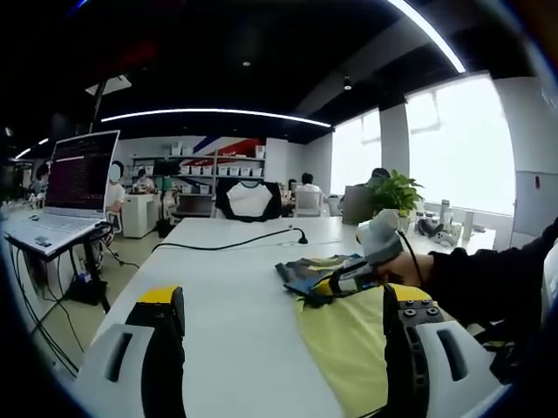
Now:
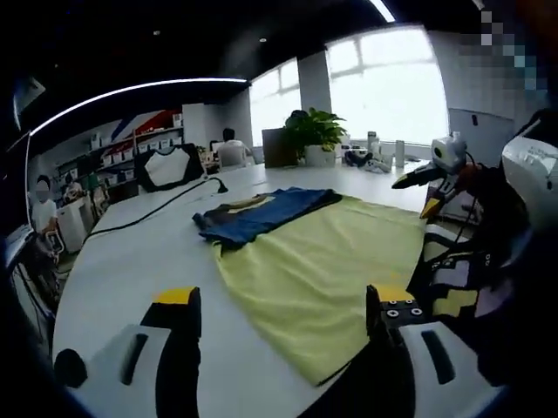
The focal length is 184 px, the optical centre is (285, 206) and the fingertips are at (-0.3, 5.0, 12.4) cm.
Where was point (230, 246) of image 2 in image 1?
[310, 303]
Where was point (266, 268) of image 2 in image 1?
[338, 330]
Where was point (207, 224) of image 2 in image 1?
[290, 276]
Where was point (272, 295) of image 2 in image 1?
[341, 354]
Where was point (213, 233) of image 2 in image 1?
[295, 288]
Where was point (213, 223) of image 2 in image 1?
[294, 276]
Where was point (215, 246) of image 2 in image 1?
[298, 302]
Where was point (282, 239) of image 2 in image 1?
[354, 306]
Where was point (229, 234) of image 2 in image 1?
[310, 292]
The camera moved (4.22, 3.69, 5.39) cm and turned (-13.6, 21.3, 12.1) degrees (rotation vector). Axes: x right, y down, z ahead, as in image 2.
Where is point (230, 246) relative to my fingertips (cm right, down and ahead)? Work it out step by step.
Match in image 1: (310, 303)
Lens distortion: too large to triangulate
Estimated depth: about 27.1 cm
Right of the camera: about -8.5 cm
Down from the camera: about 6.1 cm
From the fingertips = (right, down, depth) - fingertips = (-8.5, 6.1, 27.1) - (-0.3, 5.0, 12.4) = (-8.2, 1.1, 14.7) cm
Would the fingertips close on that exact spot? no
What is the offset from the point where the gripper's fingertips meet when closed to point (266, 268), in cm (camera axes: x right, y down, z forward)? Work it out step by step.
Match in image 1: (338, 330)
Lens distortion: too large to triangulate
Estimated depth: about 21.9 cm
Right of the camera: about -2.4 cm
Down from the camera: about 7.7 cm
From the fingertips = (right, down, depth) - fingertips = (-2.4, 7.7, 21.9) - (-0.3, 5.0, 12.4) = (-2.1, 2.7, 9.5) cm
Would the fingertips close on that exact spot? no
